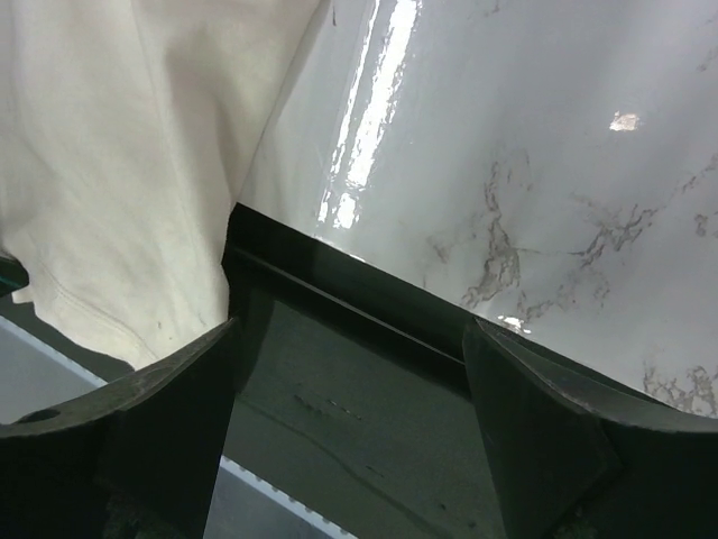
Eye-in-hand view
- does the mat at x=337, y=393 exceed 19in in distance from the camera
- Nope.
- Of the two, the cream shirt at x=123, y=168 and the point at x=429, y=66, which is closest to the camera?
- The point at x=429, y=66.
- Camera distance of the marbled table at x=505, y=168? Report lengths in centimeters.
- It's 13.8cm away.
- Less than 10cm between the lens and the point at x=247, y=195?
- Nope.
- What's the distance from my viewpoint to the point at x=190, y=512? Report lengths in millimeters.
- 103mm from the camera.
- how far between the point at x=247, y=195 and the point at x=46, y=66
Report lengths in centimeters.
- approx 11.2cm
